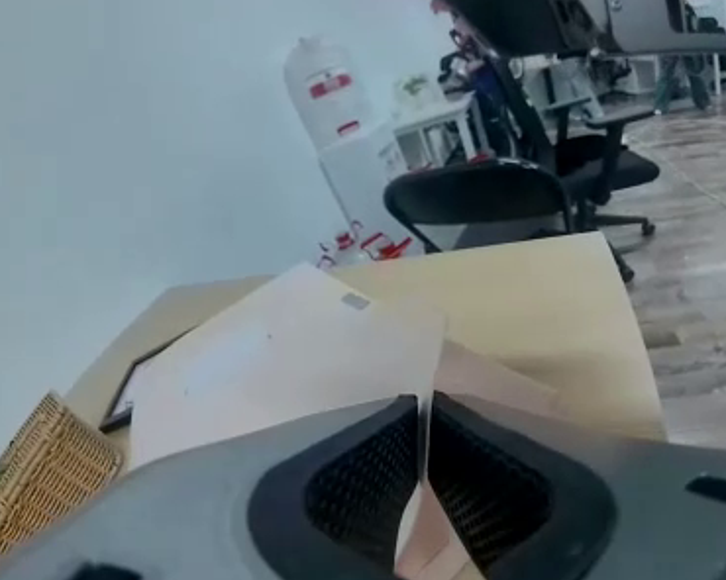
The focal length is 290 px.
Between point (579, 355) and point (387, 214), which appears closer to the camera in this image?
point (579, 355)

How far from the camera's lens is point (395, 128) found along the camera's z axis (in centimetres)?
173.3

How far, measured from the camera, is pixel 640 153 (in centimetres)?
155.6

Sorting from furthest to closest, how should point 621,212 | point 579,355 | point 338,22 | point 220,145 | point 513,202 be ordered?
point 338,22 → point 621,212 → point 220,145 → point 513,202 → point 579,355

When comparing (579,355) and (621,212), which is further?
(621,212)

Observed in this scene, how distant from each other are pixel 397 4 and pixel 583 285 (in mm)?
3414

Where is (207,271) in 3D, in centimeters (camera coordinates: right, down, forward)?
(-50.7, -5.1, 93.0)

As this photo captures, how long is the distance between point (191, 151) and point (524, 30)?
1.040 metres

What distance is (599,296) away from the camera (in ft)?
0.746

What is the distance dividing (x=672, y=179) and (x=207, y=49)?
2.647 metres

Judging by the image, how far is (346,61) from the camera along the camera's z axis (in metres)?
1.092

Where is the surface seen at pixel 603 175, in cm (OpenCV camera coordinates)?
(86.1, -39.9, 80.2)

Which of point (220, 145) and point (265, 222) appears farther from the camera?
point (265, 222)

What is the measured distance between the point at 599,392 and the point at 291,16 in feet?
6.019

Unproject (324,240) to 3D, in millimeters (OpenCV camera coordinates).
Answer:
(-182, -232, 1381)

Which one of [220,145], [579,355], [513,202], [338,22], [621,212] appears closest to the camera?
[579,355]

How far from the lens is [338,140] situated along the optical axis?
1.256 m

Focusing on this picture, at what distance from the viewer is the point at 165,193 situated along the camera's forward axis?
0.805 meters

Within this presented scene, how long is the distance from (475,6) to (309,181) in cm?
128.7

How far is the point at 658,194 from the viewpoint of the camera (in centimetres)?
120.0

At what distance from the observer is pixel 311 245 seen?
1309 mm

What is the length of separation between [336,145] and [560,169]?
38.88 inches

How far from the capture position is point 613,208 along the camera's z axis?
1.326 meters
